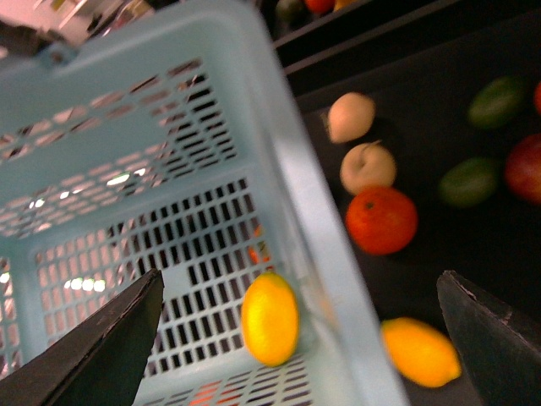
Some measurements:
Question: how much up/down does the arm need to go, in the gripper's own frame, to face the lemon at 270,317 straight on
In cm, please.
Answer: That's 17.7cm down, gripper frame.

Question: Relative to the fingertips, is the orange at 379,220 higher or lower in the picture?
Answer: In the picture, the orange at 379,220 appears higher than the fingertips.

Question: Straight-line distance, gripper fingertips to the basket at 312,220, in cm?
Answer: Distance is 7.0cm.

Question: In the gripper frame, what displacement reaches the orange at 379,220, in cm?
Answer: Move 14.0cm to the right, 17.6cm down and 31.3cm forward.

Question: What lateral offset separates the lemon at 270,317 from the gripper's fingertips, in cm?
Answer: 0.8cm to the left, more or less.

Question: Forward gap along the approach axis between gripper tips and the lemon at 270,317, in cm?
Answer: 14.4cm or so.

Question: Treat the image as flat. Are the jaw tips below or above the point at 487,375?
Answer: In the image, the jaw tips are above the point at 487,375.

